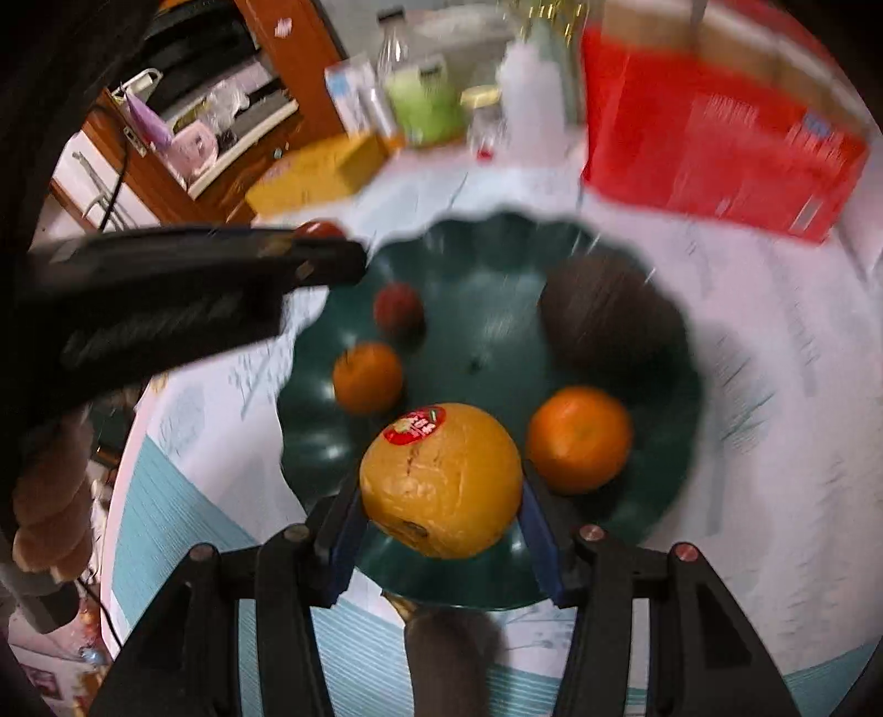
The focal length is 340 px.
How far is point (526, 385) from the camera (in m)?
0.177
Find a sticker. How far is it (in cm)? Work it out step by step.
Pixel: (418, 424)
Endpoints: (387, 440), (444, 411)
Apparent size = √((444 - 387)² + (440 - 411)²) = 64 px
Physical size ≈ 1.9 cm
Depth = focal length × physical size / apparent size = 340 × 1.9 / 64 = 10.1 cm
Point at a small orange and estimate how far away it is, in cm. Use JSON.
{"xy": [580, 434], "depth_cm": 12.6}
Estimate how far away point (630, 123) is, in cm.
15.1
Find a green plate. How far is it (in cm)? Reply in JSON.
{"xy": [479, 274], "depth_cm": 21.9}
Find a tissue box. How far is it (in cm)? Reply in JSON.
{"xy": [329, 170], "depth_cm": 30.6}
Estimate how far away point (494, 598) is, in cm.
11.8
